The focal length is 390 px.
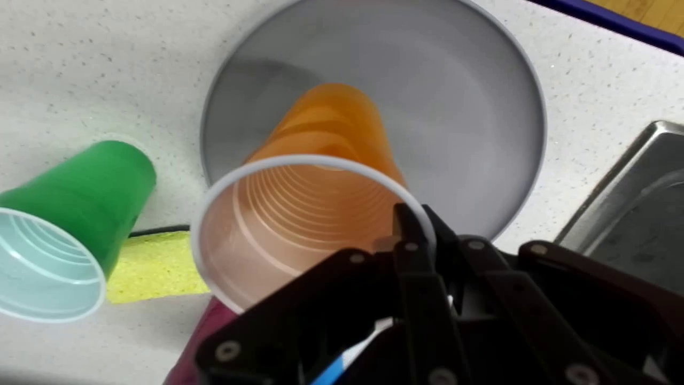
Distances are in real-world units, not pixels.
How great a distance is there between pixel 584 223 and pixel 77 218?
1.295ft

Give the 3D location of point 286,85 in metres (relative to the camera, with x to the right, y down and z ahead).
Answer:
(-0.043, -0.075, 0.286)

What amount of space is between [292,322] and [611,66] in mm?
301

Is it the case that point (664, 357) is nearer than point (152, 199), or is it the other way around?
point (664, 357)

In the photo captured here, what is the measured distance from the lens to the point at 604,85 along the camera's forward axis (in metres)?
0.29

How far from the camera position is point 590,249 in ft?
1.23

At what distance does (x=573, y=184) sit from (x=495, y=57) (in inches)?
5.62

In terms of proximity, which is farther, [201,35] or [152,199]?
[152,199]

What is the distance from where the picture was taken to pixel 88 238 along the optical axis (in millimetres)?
224

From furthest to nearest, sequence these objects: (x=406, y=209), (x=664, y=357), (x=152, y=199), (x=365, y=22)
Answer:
1. (x=152, y=199)
2. (x=365, y=22)
3. (x=406, y=209)
4. (x=664, y=357)

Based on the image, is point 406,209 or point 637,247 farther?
point 637,247

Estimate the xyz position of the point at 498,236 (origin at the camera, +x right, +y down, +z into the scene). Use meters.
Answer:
(0.136, 0.043, 0.348)

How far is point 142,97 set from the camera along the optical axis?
11.55 inches

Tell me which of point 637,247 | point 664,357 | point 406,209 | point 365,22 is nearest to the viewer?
point 664,357

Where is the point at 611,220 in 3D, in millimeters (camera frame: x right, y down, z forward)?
(241, 29, 354)

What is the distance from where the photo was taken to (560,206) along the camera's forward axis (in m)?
0.35

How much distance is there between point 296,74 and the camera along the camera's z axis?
282mm

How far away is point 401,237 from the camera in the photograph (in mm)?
135

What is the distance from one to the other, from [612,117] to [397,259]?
0.28 metres

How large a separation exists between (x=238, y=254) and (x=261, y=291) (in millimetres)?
20

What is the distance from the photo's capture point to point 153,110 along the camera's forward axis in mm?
299

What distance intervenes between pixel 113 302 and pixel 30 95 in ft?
0.67

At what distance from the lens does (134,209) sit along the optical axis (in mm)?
288
